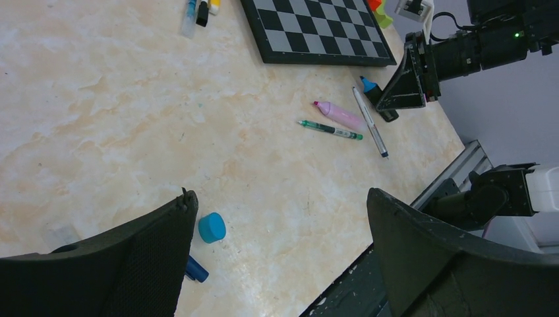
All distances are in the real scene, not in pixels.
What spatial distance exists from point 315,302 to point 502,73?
62.8 cm

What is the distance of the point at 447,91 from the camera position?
69.8 cm

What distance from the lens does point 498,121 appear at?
2.121 feet

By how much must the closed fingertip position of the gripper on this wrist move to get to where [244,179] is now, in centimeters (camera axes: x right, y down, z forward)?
(-4.5, 0.5, 17.8)

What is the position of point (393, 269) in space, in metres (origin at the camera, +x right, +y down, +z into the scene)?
(0.043, 0.044, 0.112)

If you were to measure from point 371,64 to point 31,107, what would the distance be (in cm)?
49.2

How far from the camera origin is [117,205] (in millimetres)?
252

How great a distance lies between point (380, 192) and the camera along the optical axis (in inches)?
5.21

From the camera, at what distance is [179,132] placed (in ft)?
1.002

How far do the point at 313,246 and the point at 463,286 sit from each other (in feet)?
0.942

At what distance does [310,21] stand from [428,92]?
0.218m

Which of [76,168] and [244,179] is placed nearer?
[76,168]

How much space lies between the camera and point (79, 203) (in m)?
0.238

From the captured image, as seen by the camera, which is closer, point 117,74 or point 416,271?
point 416,271

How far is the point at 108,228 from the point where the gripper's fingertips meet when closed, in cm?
18.2

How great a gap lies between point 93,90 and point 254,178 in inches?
7.31

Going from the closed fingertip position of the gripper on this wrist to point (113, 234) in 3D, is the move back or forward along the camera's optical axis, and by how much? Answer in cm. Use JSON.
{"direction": "back", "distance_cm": 6.0}

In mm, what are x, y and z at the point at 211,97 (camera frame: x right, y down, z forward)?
(-87, -73, 341)

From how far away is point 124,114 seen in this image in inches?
11.08

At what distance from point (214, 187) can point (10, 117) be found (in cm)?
18.0

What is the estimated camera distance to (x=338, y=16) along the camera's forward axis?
51.6cm

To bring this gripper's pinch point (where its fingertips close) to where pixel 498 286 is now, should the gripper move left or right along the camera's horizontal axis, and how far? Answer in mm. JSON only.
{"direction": "right", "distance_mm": 44}

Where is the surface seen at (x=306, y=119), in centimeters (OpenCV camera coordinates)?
(3.3, -5.6, 41.2)

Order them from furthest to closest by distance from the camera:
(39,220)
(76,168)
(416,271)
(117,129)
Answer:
(117,129) → (76,168) → (39,220) → (416,271)

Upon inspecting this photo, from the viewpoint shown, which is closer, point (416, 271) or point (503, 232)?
point (416, 271)

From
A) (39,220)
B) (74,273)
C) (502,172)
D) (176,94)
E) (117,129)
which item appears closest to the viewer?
(74,273)

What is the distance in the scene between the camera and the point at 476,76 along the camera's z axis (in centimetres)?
64.4
